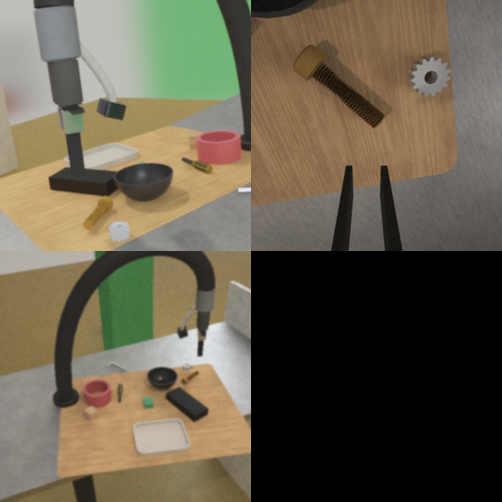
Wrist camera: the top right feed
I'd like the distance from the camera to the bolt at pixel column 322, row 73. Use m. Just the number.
0.149

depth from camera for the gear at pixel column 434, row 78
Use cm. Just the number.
15.8

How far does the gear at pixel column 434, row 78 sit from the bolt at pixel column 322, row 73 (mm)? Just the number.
88

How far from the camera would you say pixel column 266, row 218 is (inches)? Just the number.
8.9

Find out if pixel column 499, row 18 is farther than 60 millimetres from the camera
yes

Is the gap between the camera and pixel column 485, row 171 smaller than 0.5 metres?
yes

